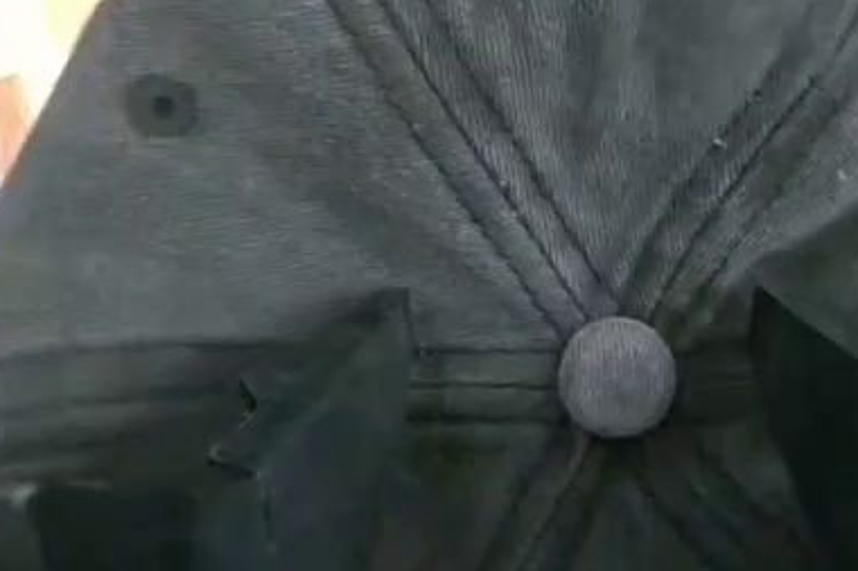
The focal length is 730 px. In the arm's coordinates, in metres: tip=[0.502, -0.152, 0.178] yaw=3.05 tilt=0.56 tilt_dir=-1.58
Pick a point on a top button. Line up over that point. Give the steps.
Top button: pixel (617, 373)
Spot straight below the gripper: (592, 312)
Gap right in the picture ~ 0.003 m
Gap up in the picture ~ -0.008 m
Picture right, in the arm's axes = (cos(yaw), sin(yaw)) = (cos(3.05), sin(3.05)) = (-0.996, 0.091)
Picture up, in the arm's axes = (-sin(yaw), cos(yaw)) = (-0.091, -0.996)
Move = gap right * picture right + gap up * picture up = 0.003 * (-0.996, 0.091) + (-0.008) * (-0.091, -0.996) = (-0.002, 0.008) m
Goal = tip + move = (0.502, -0.152) + (-0.002, 0.008) = (0.500, -0.144) m
Distance to move = sqrt((-0.002)**2 + 0.008**2) = 0.008 m
Lined up before moving (within 0.02 m)? 0.008 < 0.02, so yes
